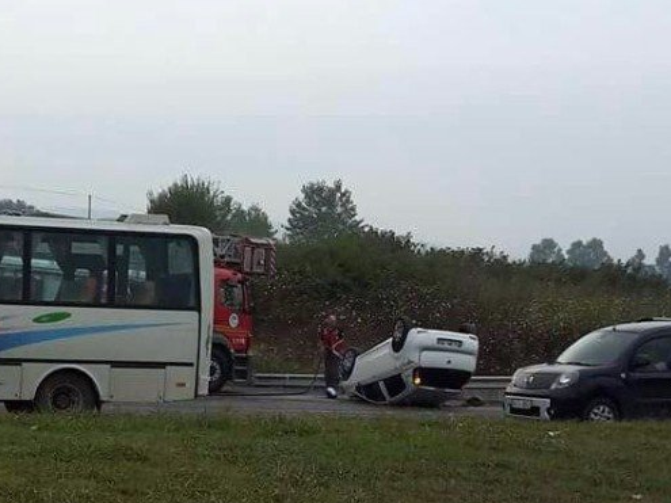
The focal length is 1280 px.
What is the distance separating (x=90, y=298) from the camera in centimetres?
1745

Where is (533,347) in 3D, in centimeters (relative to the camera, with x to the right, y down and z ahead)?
(568, 278, 3772)

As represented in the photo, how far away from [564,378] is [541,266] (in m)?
26.9

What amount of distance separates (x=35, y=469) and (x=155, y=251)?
8490 millimetres

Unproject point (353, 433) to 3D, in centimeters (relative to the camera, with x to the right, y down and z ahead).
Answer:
(18, 187, 1323)

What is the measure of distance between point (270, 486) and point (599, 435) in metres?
5.82

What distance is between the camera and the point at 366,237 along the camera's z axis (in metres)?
43.7

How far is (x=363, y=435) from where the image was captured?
13.0 metres

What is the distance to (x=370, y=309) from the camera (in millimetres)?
39757

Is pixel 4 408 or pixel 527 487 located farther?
pixel 4 408

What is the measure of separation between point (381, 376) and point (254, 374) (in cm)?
621

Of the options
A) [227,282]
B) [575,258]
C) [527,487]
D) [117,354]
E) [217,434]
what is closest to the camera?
[527,487]

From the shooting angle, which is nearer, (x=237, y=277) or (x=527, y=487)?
(x=527, y=487)

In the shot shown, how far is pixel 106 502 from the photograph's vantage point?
885cm

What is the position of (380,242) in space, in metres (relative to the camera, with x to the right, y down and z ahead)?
(1.50, -0.32, 43.81)

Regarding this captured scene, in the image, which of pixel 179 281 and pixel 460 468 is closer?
pixel 460 468

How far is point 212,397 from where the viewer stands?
82.6 feet

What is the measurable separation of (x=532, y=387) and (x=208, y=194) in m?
32.4

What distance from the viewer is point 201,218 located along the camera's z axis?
5000cm

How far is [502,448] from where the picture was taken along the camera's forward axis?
1274cm

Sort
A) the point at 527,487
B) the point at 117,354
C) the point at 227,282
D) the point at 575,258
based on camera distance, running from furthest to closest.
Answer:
1. the point at 575,258
2. the point at 227,282
3. the point at 117,354
4. the point at 527,487

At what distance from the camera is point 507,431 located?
14.4 meters

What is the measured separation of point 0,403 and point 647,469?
9543 mm
